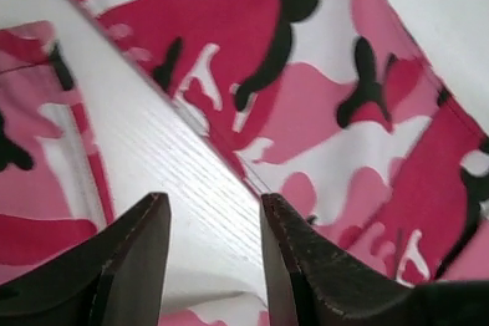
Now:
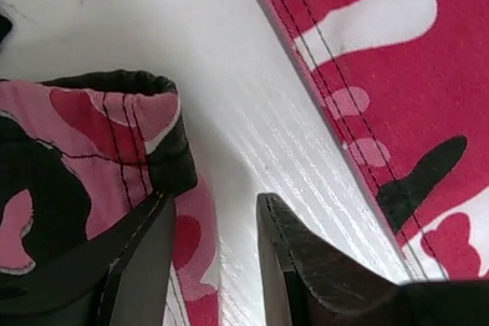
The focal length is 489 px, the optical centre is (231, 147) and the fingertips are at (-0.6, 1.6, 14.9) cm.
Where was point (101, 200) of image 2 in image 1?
[11, 110]
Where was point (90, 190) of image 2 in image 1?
[2, 107]
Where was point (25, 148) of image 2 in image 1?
out of view
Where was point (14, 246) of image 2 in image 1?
out of view
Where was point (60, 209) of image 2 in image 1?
out of view
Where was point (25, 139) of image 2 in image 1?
out of view
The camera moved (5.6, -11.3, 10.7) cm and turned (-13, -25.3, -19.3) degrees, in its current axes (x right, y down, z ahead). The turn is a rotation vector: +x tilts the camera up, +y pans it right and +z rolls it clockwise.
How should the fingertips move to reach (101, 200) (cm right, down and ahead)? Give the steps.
Same point in image 1: (11, 110)
Lens distortion: small
Without the rotation = (11, 110) rotated by (13, 25.3, 19.3) degrees = (274, -31)
Disparity in y = -31 - 200 = -231 px
Pixels from centre = -31 - 147 = -178 px
Depth = (focal length * move down - pixels from centre * move ahead) / disparity = (489 * (-11.3) - (-178) * 10.7) / (-231) = (-5525.7 - (-1904.6)) / (-231) = -3621.1 / (-231) = 15.7 cm
Right of the camera = (x - centre x) * depth / focal length = (101 - 231) * 15.7 / 489 = -4.2 cm
Down from the camera = (y - centre y) * depth / focal length = (200 - 147) * 15.7 / 489 = 1.7 cm
Offset = (right, down, depth) - fingertips = (-4.2, 1.7, 15.7) - (-0.6, 1.6, 14.9) = (-3.6, 0.1, 0.8) cm
Between the fingers? maybe
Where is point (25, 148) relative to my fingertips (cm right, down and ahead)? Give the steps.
Same point in image 1: out of view, so can't triangulate
Depth ≈ 14.6 cm
Right of the camera = (x - centre x) * depth / focal length = (25 - 231) * 14.6 / 489 = -6.2 cm
Down from the camera = (y - centre y) * depth / focal length = (148 - 147) * 14.6 / 489 = 0.0 cm
Offset = (right, down, depth) - fingertips = (-6.2, 0.0, 14.6) - (-0.6, 1.6, 14.9) = (-5.6, -1.6, -0.3) cm
Between the fingers? no
